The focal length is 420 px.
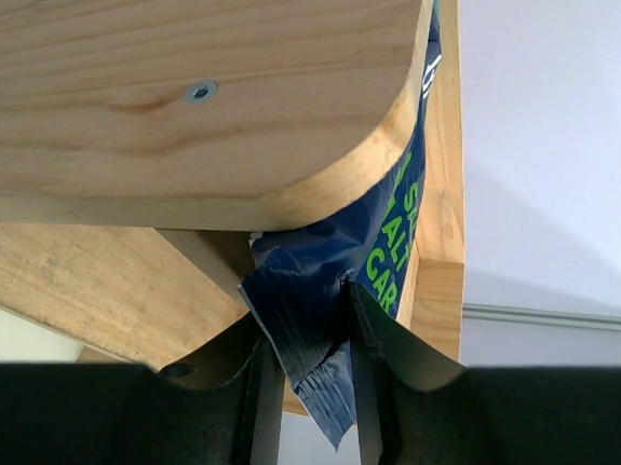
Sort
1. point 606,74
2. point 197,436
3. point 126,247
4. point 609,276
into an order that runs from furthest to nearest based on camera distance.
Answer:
point 609,276, point 606,74, point 126,247, point 197,436

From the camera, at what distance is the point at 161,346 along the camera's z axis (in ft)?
1.34

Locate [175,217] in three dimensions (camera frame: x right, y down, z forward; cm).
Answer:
(-3.3, -0.4, 10.6)

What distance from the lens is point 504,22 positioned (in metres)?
0.39

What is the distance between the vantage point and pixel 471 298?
3.327 ft

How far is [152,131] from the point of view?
114mm

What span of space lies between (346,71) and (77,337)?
313mm

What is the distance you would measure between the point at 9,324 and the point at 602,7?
0.69 metres

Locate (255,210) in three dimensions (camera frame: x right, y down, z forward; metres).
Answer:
(-0.012, -0.005, 0.094)

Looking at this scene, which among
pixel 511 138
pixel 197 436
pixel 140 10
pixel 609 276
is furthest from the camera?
pixel 609 276

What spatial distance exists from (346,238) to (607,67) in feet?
1.45

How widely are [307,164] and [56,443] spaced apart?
68mm

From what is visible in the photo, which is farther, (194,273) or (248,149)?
(194,273)

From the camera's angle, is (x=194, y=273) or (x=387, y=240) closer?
(x=387, y=240)

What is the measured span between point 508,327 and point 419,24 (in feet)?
3.43

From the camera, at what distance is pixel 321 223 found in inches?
4.39

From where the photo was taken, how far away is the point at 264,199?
0.09 m

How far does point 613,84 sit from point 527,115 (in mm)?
88

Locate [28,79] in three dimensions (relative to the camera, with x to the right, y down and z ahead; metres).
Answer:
(-0.103, -0.056, 0.155)

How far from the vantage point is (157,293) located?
15.75 inches

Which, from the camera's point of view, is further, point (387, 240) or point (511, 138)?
point (511, 138)

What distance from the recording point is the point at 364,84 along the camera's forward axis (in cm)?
9.8

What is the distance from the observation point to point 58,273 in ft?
1.01
